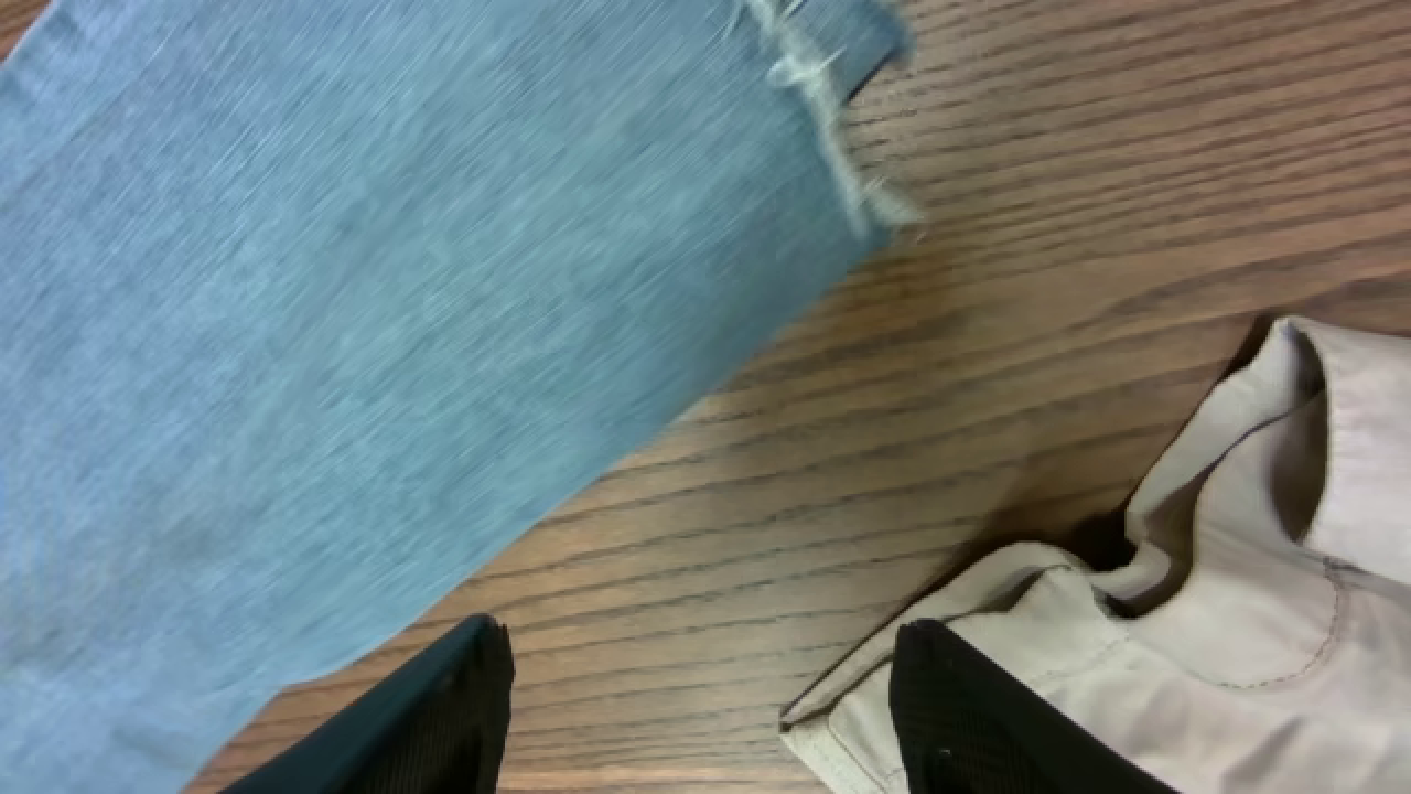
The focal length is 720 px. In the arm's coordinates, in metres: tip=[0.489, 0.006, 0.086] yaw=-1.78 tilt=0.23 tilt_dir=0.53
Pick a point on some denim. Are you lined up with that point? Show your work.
Denim: pixel (419, 232)
Where the gripper would land: (757, 441)
Gap right in the image ~ -0.088 m
Gap up in the image ~ 0.051 m
Image right, in the arm's axes = (cos(yaw), sin(yaw)) = (cos(-1.78), sin(-1.78)) = (-0.208, -0.978)
Image up, in the arm's axes = (-sin(yaw), cos(yaw)) = (0.978, -0.208)
Move = gap right * image right + gap up * image up = -0.088 * (-0.208, -0.978) + 0.051 * (0.978, -0.208) = (0.068, 0.075) m
Target = tip + move = (0.489, 0.006) + (0.068, 0.075) = (0.557, 0.081) m
Distance to move = sqrt(0.068**2 + 0.075**2) = 0.101 m
Lined up (within 0.02 m)? 0.101 >= 0.02, so no
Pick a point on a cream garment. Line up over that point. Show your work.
Cream garment: pixel (1242, 687)
Where the gripper would land: (757, 441)
Gap right in the image ~ 0.103 m
Gap up in the image ~ -0.035 m
Image right, in the arm's axes = (cos(yaw), sin(yaw)) = (cos(-1.78), sin(-1.78)) = (-0.208, -0.978)
Image up, in the arm's axes = (-sin(yaw), cos(yaw)) = (0.978, -0.208)
Move = gap right * image right + gap up * image up = 0.103 * (-0.208, -0.978) + (-0.035) * (0.978, -0.208) = (-0.056, -0.093) m
Target = tip + move = (0.489, 0.006) + (-0.056, -0.093) = (0.433, -0.087) m
Distance to move = sqrt((-0.056)**2 + (-0.093)**2) = 0.109 m
Already lined up (within 0.02 m)? 0.109 >= 0.02, so no
